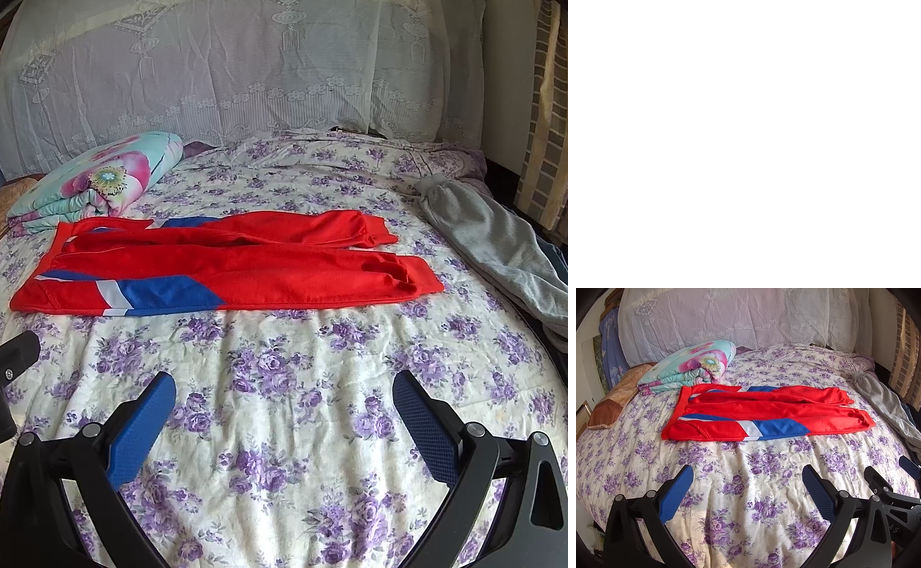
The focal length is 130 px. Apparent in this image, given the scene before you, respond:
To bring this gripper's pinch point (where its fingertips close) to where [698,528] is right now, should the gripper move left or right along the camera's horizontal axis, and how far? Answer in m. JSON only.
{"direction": "left", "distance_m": 0.075}

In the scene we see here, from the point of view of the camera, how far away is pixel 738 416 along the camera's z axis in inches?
13.55

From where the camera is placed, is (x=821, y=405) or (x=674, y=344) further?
(x=674, y=344)

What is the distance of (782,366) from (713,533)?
69.4 centimetres

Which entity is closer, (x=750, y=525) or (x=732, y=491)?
(x=750, y=525)

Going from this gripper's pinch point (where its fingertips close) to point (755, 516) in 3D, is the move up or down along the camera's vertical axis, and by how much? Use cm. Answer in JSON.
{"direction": "down", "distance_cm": 10.3}

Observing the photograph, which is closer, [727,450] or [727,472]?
[727,472]

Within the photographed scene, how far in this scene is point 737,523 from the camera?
170 mm

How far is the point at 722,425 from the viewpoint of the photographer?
0.926ft

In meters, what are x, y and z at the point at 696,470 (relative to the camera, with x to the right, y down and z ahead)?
(-0.094, 0.075, 0.227)

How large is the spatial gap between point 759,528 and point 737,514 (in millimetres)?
42

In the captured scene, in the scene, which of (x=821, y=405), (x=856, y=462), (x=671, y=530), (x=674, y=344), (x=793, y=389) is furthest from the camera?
(x=674, y=344)

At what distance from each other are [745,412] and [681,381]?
324mm

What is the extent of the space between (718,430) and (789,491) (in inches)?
7.33

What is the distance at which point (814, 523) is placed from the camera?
0.154m

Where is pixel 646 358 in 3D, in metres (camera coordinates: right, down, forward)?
(-0.753, -0.530, 0.670)

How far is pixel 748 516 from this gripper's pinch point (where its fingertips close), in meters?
0.111

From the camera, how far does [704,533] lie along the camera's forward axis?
15.3 cm

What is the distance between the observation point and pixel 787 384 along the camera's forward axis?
0.487 meters

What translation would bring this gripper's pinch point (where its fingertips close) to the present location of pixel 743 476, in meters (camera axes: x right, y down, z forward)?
(-0.006, 0.050, 0.101)

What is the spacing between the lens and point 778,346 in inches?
25.81

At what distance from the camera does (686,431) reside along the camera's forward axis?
0.908 feet

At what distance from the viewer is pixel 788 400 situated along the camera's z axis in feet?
1.192

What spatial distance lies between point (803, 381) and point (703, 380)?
0.412m

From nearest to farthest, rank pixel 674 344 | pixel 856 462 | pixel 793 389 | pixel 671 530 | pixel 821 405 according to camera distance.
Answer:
1. pixel 671 530
2. pixel 856 462
3. pixel 821 405
4. pixel 793 389
5. pixel 674 344

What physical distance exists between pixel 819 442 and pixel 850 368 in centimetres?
66.0

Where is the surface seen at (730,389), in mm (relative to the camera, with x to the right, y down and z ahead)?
(-59, -141, 452)
